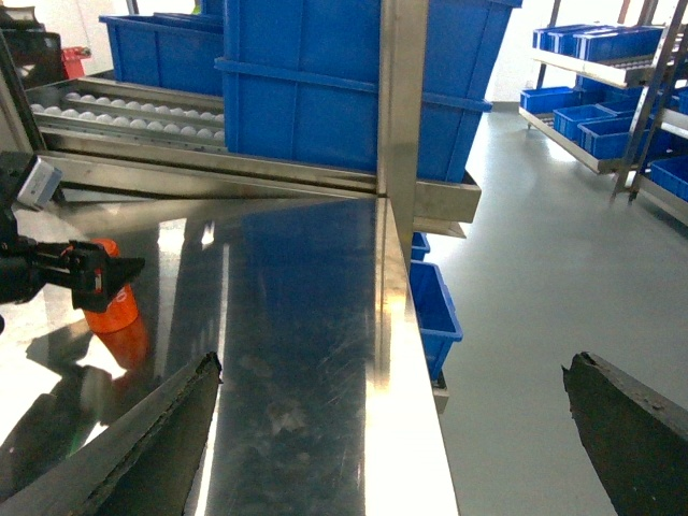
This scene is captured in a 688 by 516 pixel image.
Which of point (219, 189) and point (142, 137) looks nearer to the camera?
point (219, 189)

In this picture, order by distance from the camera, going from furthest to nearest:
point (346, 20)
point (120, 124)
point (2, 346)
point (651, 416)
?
point (120, 124) > point (346, 20) > point (2, 346) > point (651, 416)

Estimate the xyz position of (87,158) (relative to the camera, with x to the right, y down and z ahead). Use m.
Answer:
(-0.455, -0.187, 0.735)

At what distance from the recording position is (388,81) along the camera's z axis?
650 millimetres

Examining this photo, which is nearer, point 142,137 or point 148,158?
point 148,158

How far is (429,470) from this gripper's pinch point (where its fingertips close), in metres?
0.237

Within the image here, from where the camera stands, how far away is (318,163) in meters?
0.795

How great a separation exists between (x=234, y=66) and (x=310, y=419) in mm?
624

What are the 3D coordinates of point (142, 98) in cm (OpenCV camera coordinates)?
(-55.7, -45.1, 113.7)

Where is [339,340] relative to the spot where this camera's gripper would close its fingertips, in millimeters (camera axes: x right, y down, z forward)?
(-21, 50, 323)

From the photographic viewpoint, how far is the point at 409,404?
352mm

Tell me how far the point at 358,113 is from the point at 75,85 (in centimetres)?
81.3

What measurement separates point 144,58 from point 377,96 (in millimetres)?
774

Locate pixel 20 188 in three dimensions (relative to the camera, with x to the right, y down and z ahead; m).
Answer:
(-0.268, -0.064, 0.345)

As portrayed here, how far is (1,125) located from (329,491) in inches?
30.16

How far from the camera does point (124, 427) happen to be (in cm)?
7.6

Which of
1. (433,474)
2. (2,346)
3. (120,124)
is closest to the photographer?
(433,474)

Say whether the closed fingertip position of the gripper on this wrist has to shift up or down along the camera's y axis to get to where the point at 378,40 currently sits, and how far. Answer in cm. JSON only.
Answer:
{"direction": "up", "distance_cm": 39.8}

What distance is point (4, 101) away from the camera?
2.173ft

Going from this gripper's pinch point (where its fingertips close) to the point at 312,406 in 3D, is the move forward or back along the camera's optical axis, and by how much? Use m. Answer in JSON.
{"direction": "forward", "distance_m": 0.250}

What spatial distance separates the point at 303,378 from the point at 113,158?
61.2 centimetres

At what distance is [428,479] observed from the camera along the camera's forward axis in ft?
0.962

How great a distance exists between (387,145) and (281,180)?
0.207 metres

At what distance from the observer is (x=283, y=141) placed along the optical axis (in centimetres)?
80.1

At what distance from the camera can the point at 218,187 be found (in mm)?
751

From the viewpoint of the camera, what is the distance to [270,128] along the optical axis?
79.0 cm

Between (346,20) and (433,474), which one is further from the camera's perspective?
(346,20)
